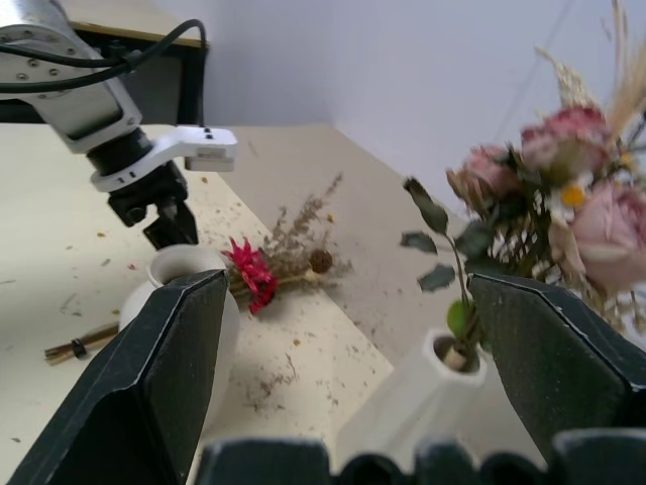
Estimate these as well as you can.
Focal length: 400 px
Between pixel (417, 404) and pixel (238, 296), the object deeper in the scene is pixel (238, 296).
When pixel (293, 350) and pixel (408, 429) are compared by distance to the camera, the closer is pixel (408, 429).
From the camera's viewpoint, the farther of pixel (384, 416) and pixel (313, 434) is pixel (313, 434).
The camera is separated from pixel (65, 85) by 25.2 centimeters.
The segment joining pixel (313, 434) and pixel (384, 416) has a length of 8.3 centimeters.
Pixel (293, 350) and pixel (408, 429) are 16.0 centimeters apart.
